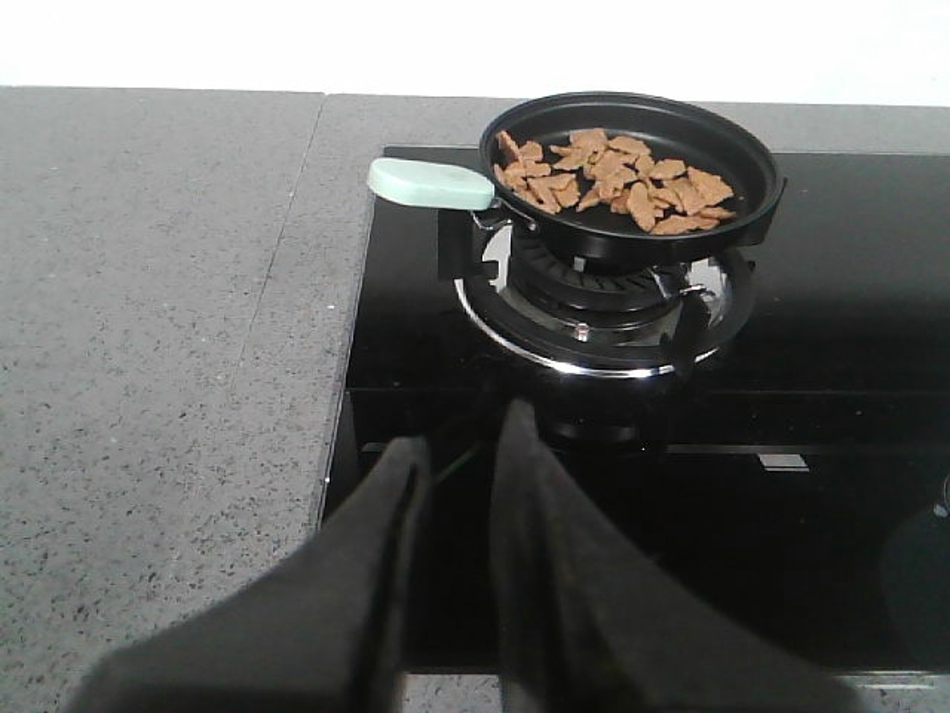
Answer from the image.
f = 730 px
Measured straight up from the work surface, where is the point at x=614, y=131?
About 7.1 centimeters.
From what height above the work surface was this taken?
About 29.1 centimeters.
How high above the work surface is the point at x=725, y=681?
About 23.1 centimeters.
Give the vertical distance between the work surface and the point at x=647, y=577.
About 21.7 centimeters.
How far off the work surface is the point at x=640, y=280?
About 4.2 centimeters.
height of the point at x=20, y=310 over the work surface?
About 0.0 centimeters.
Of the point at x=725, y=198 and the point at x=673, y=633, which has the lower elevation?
The point at x=725, y=198.
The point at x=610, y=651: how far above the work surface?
About 22.6 centimeters.
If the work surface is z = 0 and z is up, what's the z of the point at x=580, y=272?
About 4.0 centimeters.
